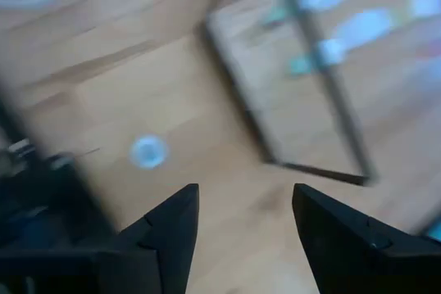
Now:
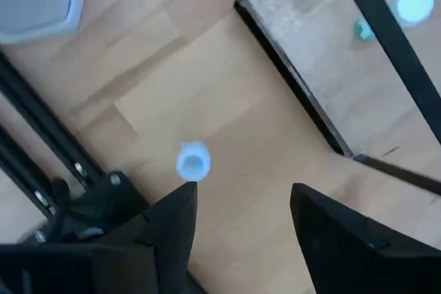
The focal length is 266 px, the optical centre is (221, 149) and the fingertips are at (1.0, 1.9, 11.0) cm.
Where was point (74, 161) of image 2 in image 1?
[17, 138]
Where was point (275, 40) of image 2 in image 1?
[228, 61]
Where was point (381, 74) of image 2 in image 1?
[307, 102]
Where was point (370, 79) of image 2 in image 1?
[298, 104]
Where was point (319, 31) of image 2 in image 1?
[261, 63]
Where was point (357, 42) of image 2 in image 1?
[290, 75]
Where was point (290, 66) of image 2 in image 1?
[238, 84]
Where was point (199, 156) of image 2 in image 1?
[156, 145]
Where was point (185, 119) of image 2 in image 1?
[140, 115]
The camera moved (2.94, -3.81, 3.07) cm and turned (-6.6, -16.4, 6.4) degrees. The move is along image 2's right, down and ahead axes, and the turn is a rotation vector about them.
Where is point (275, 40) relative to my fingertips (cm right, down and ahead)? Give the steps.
Match in image 1: (228, 61)
Lens distortion: small
Corrected for the turn = (228, 61) rotated by (6.6, 16.4, -6.4) degrees = (296, 16)
Parallax in y = 16 - 40 = -24 px
Pixels from centre = 16 - 149 = -133 px
Depth = (focal length * move down - pixels from centre * move ahead) / parallax = (266 * (-3.81) - (-133) * 3.07) / (-24) = (-1013.46 - (-408.31)) / (-24) = -605.15 / (-24) = 25.2 cm
Right of the camera = (x - centre x) * depth / focal length = (275 - 221) * 25.2 / 266 = 5.1 cm
Down from the camera = (y - centre y) * depth / focal length = (40 - 149) * 25.2 / 266 = -10.3 cm
Offset = (right, down, depth) - fingertips = (5.1, -10.3, 25.2) - (1.0, 1.9, 11.0) = (4.1, -12.2, 14.2) cm
Would the fingertips close on that exact spot? no
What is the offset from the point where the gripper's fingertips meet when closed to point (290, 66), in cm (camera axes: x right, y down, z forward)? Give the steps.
Match in image 1: (238, 84)
Lens distortion: small
Corrected for the turn = (238, 84) rotated by (6.6, 16.4, -6.4) degrees = (310, 39)
Parallax in y = 39 - 66 = -27 px
Pixels from centre = 39 - 149 = -110 px
Depth = (focal length * move down - pixels from centre * move ahead) / parallax = (266 * (-3.81) - (-110) * 3.07) / (-27) = (-1013.46 - (-337.7)) / (-27) = -675.76 / (-27) = 25.0 cm
Right of the camera = (x - centre x) * depth / focal length = (290 - 221) * 25.0 / 266 = 6.5 cm
Down from the camera = (y - centre y) * depth / focal length = (66 - 149) * 25.0 / 266 = -7.8 cm
Offset = (right, down, depth) - fingertips = (6.5, -7.8, 25.0) - (1.0, 1.9, 11.0) = (5.5, -9.7, 14.0) cm
Would the fingertips close on that exact spot? no
